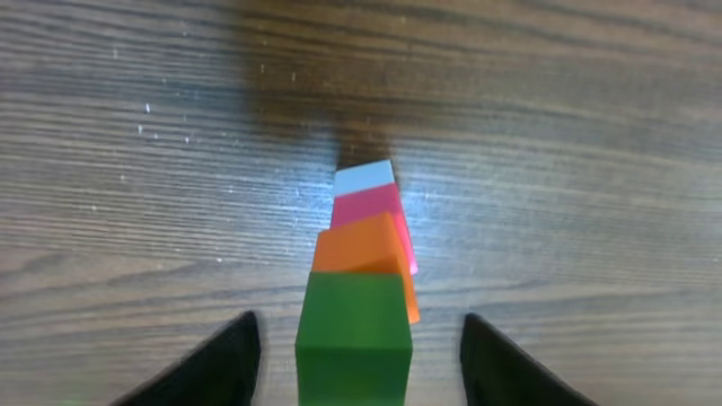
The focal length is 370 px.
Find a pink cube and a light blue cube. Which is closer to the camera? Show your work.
Pink cube: pixel (367, 205), depth ≈ 13.6 cm
Light blue cube: pixel (363, 178), depth ≈ 15.7 cm
Depths: 13.6 < 15.7
Closer to the camera: pink cube
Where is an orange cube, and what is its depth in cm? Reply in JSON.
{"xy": [359, 250], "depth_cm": 10.9}
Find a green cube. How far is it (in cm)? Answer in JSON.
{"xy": [352, 332], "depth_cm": 8.2}
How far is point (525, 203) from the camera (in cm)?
17.8
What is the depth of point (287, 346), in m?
0.22
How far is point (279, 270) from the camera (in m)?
0.19
